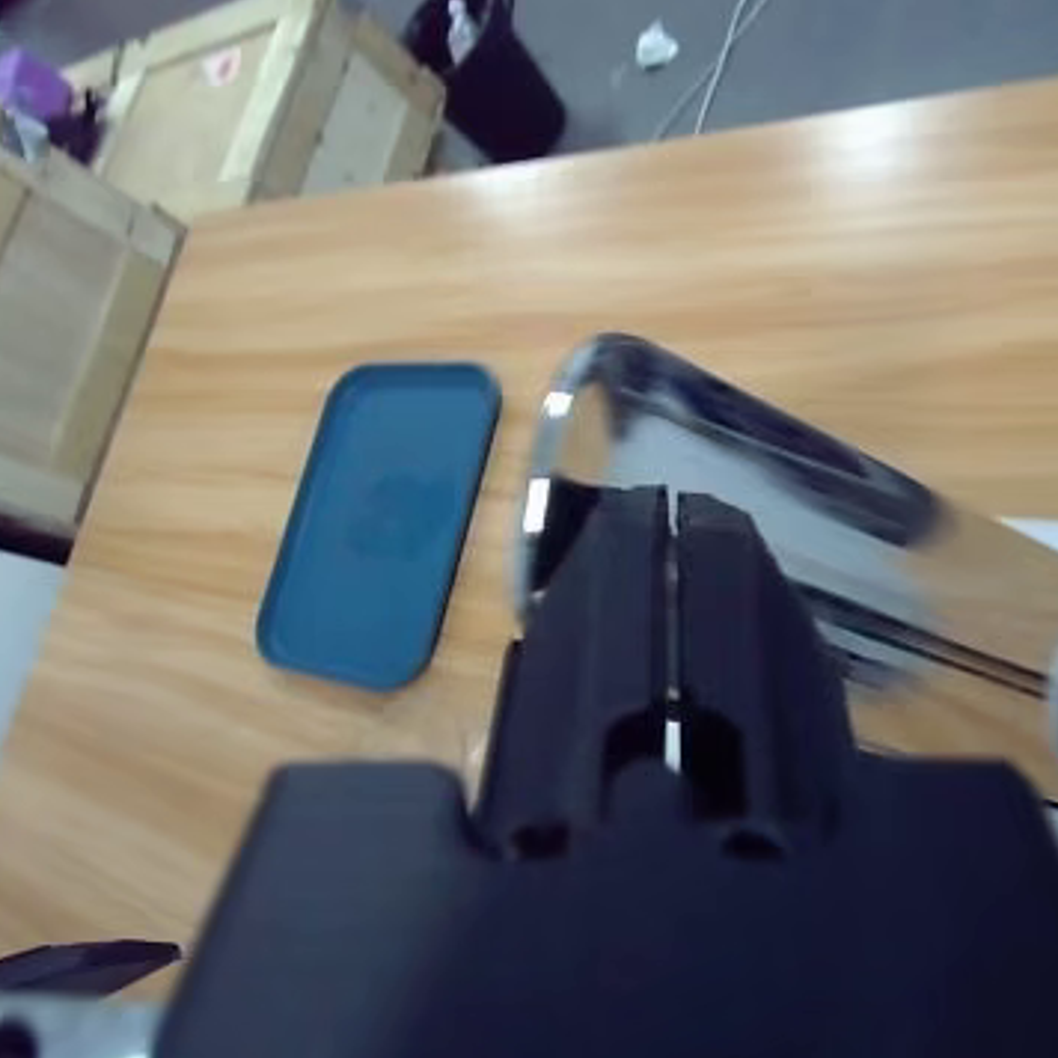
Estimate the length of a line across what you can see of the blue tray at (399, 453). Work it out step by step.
True size ≈ 23.1 cm
Opposite edges: (333, 679), (422, 367)
Size in the image = √((422 − 333)² + (679 − 367)²) = 324 px
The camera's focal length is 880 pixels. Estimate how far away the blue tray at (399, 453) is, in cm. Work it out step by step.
Depth = focal length × true size ÷ size in the image = 880 × 23.1 ÷ 324 = 62.7 cm
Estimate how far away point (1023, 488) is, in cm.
42.3
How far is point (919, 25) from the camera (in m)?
1.435
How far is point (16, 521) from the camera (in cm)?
97.2
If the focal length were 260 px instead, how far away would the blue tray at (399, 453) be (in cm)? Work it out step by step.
Depth = focal length × true size ÷ size in the image = 260 × 23.1 ÷ 324 = 18.5 cm
